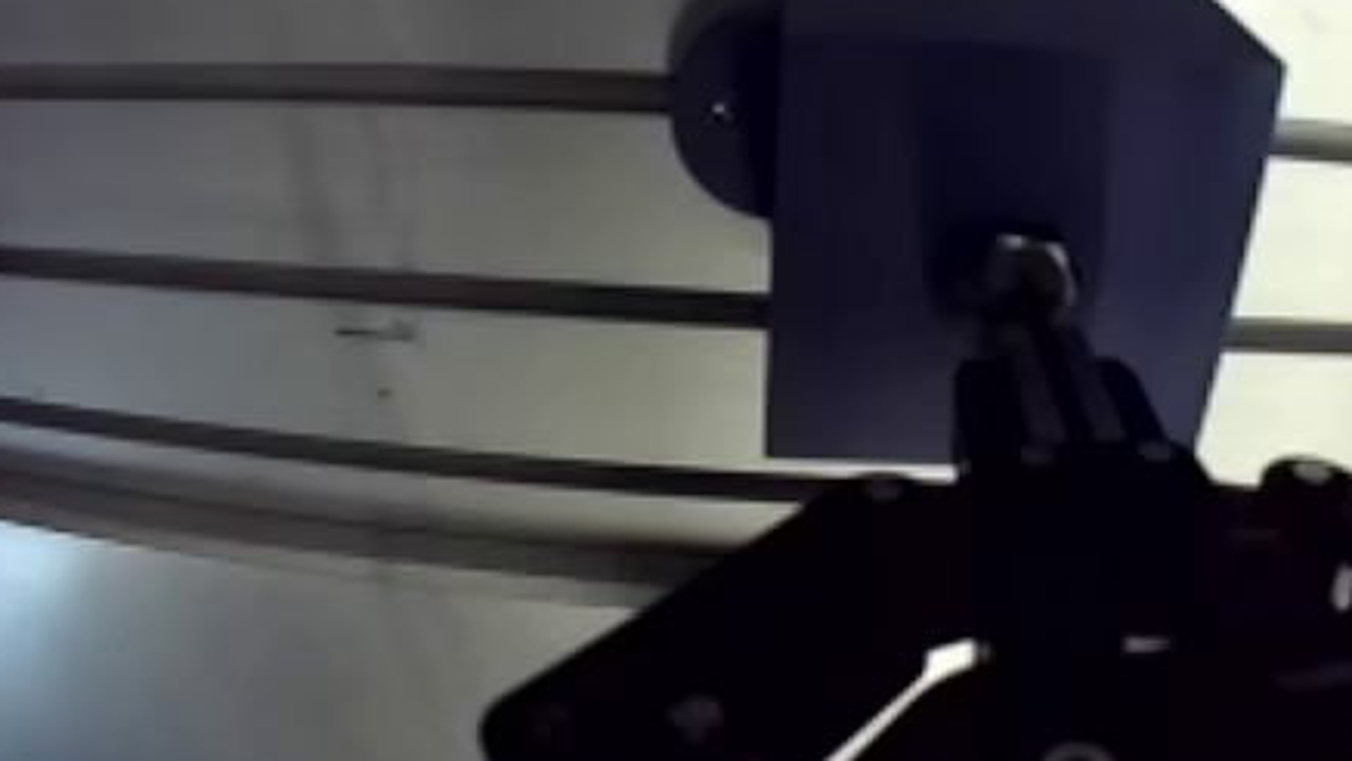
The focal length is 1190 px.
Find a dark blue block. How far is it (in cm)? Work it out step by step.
Position in the image: (1028, 88)
Opposite edges: (775, 192), (1251, 215)
Apparent size = sqrt((1251 - 775)^2 + (215 - 192)^2) = 477 px
True size ≈ 7.3 cm
Distance = focal length * true size / apparent size = 1190 * 7.3 / 477 = 18.2 cm
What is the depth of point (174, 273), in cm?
26.5
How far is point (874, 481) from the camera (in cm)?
13.1
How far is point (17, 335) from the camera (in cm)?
26.9
